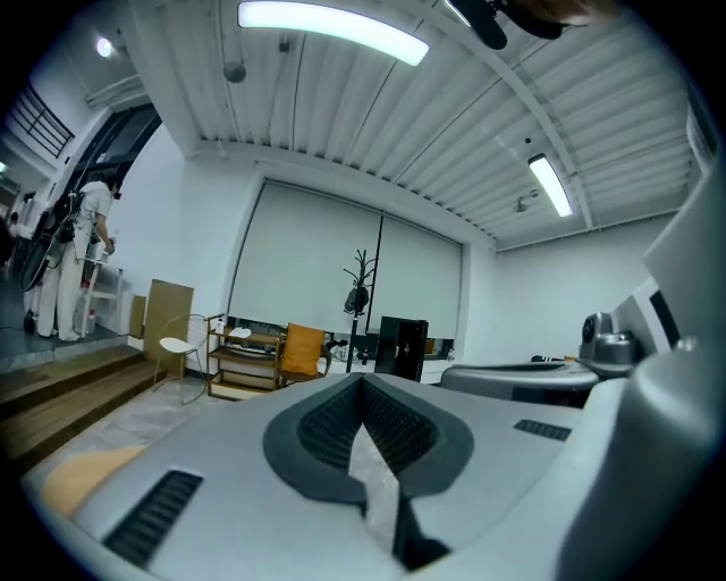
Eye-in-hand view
Of pixel (280, 166) and pixel (388, 221), the shallower in depth is pixel (280, 166).
Depth comparison of pixel (408, 183) and the coat stand near (361, 284): the farther is pixel (408, 183).
The depth of the yellow chair near (301, 350) is 5 ft.
Pixel (492, 275) has a depth from the camera of 10 ft.
The Euclidean distance from the yellow chair near (301, 350) to the coat stand near (361, 284) measures 3 ft.
Pixel (280, 166) lies at a distance from pixel (408, 183) of about 6 ft.
